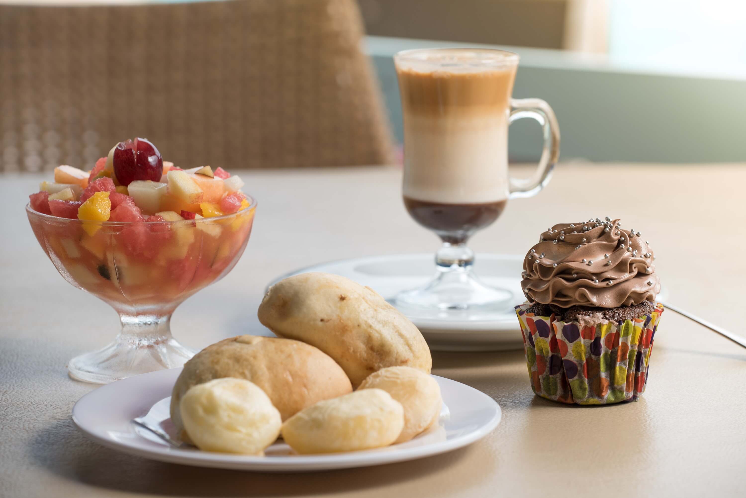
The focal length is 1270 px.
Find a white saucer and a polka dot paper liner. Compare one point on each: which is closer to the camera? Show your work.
White saucer: at (278, 457), depth ≈ 45.7 cm
Polka dot paper liner: at (587, 356), depth ≈ 56.2 cm
Compare the depths: 45.7 < 56.2
Closer: white saucer
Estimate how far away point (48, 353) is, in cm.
63.0
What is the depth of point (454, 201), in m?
0.736
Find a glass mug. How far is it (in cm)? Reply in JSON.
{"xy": [463, 160], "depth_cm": 73.5}
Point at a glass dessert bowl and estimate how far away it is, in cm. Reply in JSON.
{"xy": [140, 255], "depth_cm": 57.7}
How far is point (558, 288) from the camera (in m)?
0.562
